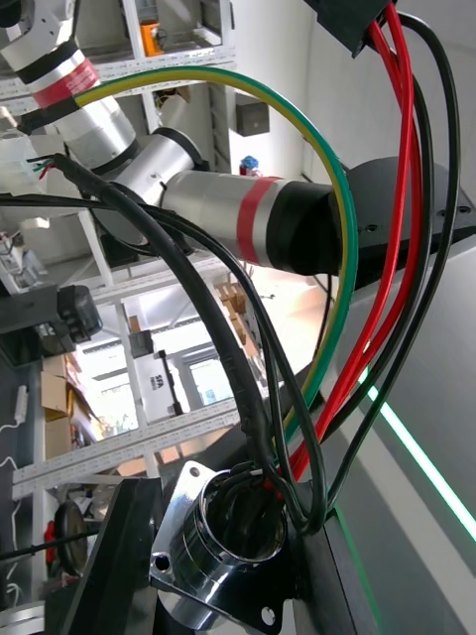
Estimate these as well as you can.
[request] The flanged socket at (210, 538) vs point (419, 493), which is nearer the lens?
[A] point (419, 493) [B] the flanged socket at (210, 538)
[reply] B
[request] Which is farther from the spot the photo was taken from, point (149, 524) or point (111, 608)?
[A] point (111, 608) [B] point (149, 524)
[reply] B
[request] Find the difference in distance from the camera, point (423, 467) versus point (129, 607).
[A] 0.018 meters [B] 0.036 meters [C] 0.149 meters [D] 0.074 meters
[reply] D
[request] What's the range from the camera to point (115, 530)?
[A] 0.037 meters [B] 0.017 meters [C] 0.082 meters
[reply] C
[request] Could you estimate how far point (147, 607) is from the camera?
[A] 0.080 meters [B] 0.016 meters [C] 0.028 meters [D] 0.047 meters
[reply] A
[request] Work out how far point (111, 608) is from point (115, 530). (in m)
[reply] 0.016 meters.
